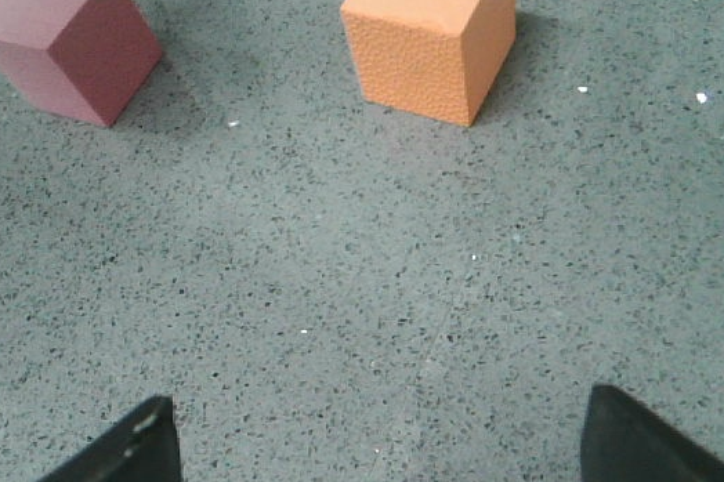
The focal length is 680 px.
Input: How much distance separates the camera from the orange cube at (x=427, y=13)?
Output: 295 millimeters
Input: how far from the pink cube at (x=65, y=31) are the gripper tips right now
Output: 306 millimeters
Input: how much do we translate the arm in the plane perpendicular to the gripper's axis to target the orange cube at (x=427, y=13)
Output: right: 17 millimeters / up: 66 millimeters
